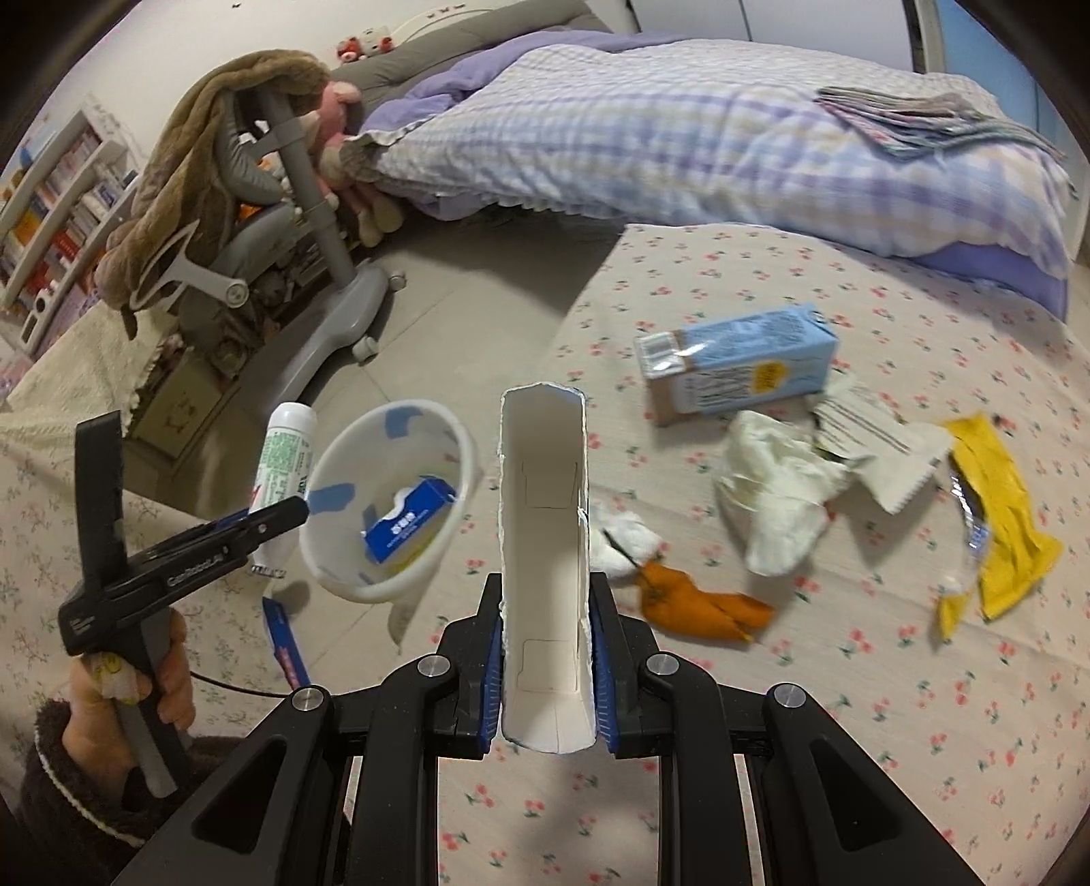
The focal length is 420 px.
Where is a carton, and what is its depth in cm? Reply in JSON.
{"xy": [543, 420], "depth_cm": 10.4}
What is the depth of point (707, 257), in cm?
31.5
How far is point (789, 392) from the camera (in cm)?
22.3
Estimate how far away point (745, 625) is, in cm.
17.2
